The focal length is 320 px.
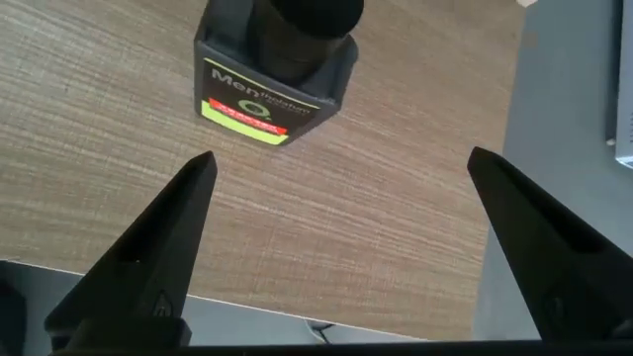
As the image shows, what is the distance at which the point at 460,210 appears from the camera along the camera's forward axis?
0.277m

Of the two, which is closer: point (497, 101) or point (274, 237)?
point (274, 237)

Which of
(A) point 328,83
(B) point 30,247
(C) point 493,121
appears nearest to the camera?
(A) point 328,83

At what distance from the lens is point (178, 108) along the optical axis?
20.1 cm

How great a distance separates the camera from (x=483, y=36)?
0.301 m

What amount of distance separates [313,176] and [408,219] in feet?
0.288

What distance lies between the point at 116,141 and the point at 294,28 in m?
0.149

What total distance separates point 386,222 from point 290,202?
79mm

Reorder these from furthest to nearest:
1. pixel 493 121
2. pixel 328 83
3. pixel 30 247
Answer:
1. pixel 493 121
2. pixel 30 247
3. pixel 328 83

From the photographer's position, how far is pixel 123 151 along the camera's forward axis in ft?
0.618

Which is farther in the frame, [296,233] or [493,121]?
[493,121]

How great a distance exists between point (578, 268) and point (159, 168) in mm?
198

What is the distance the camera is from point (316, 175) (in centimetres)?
23.1

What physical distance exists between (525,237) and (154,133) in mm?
194

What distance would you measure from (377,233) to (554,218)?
167 millimetres

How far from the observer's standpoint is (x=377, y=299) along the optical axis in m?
0.243

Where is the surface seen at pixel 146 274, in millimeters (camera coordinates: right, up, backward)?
(-36, -21, -69)

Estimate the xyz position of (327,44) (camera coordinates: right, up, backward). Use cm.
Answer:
(0.4, 3.9, -9.6)

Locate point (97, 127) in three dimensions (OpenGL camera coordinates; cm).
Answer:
(-12.6, 2.8, -18.5)

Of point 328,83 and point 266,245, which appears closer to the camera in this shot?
point 328,83

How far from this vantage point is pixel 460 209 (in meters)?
0.277

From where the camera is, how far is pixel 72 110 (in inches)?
7.12

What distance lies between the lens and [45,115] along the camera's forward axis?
176mm
